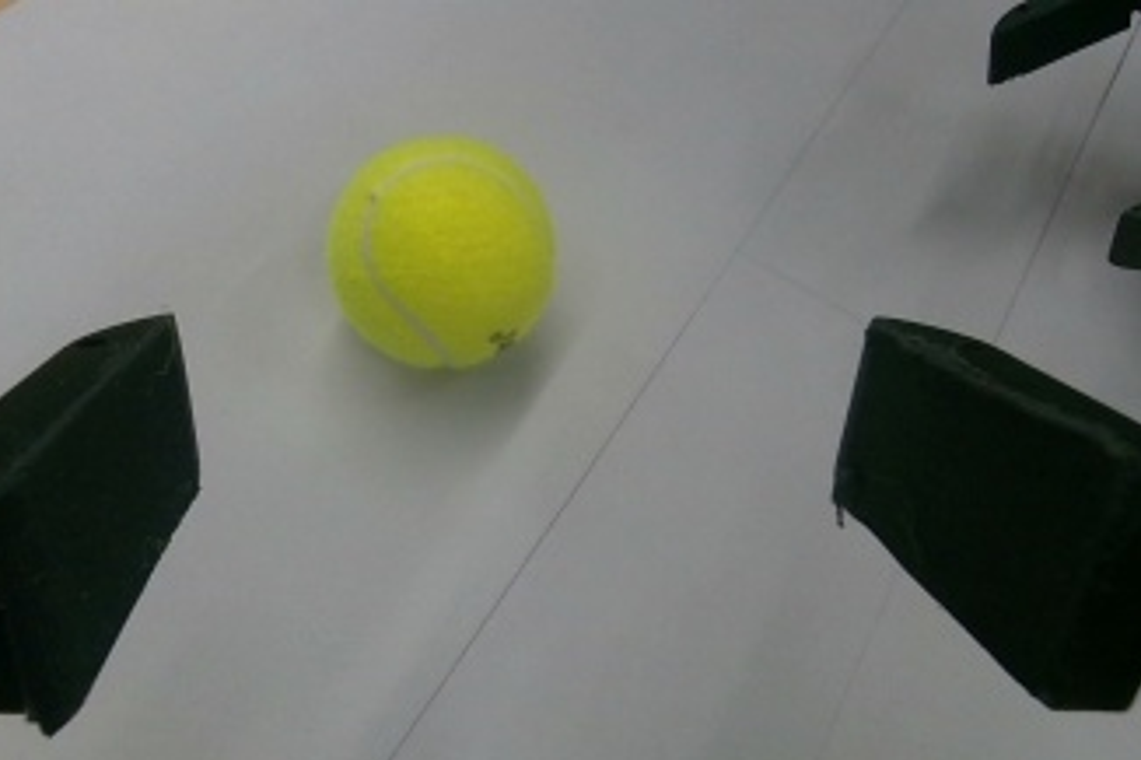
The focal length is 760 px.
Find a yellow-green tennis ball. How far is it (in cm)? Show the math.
Location: (439, 225)
Edges: (442, 138), (442, 365)
Size in the image = 365 − 138 = 227 px
Physical size ≈ 6.2 cm
Distance from the camera = focal length × physical size / size in the image = 760 × 6.2 / 227 = 20.8 cm
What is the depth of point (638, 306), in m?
0.262
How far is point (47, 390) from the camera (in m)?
0.077
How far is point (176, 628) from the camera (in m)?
0.199
